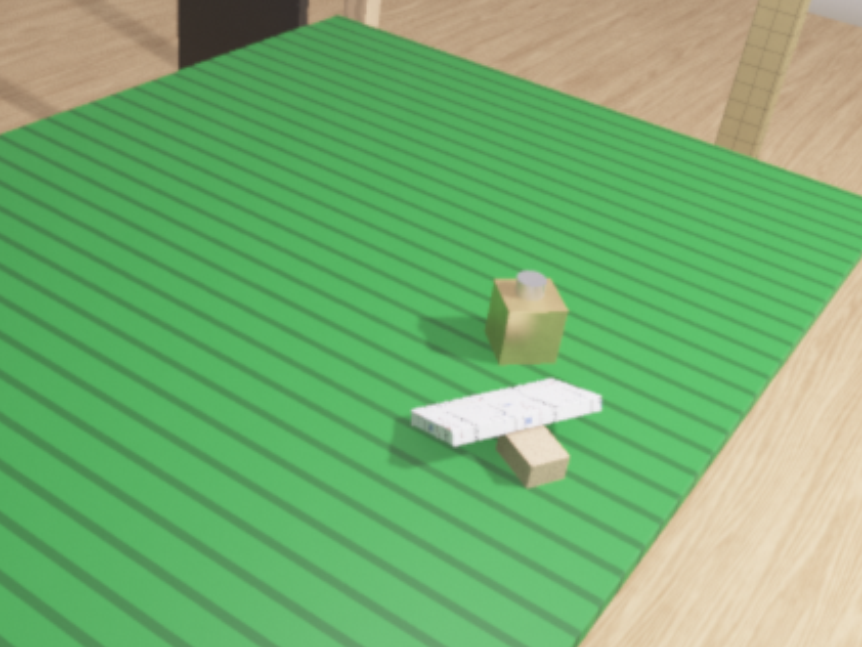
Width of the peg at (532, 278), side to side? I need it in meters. 0.033 m
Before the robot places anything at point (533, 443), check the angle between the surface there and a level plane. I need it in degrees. 0 deg
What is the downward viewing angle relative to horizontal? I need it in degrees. 34 deg
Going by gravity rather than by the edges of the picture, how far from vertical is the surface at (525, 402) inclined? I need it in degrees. 66 deg
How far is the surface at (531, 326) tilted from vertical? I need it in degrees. 0 deg
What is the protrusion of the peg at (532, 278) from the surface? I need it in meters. 0.019 m
